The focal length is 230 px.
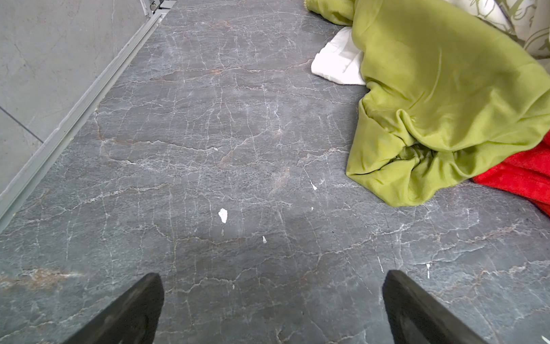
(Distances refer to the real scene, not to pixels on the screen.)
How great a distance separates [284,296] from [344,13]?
0.977 feet

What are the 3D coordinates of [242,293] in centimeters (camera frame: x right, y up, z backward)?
(-2.0, -6.9, -14.2)

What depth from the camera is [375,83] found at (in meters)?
0.21

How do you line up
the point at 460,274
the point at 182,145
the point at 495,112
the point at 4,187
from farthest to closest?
the point at 4,187
the point at 182,145
the point at 460,274
the point at 495,112

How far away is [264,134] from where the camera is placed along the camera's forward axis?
202 millimetres

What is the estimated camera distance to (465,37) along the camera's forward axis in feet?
0.47

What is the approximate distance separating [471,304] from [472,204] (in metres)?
0.07

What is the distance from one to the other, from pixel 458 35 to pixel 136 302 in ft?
0.74

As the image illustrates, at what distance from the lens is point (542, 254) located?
15.6cm

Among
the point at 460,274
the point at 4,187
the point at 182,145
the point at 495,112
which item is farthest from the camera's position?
the point at 4,187

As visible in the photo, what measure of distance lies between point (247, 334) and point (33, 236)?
0.518 feet

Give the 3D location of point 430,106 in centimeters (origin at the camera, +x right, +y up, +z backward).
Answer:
(11.3, 4.5, -16.3)

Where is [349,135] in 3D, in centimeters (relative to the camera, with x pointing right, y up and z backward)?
(6.7, 3.1, -20.3)

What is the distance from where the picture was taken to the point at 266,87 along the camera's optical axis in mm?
234

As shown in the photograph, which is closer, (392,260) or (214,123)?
(392,260)

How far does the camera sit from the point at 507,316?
0.454 ft

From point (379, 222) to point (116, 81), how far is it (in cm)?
28.2

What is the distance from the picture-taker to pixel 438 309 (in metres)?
0.06

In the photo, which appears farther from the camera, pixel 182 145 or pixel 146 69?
pixel 146 69

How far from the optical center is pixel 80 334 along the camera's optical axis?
71 millimetres

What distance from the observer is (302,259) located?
15.2 centimetres

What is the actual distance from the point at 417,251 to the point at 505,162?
0.09 meters

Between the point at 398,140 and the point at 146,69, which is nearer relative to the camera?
the point at 398,140
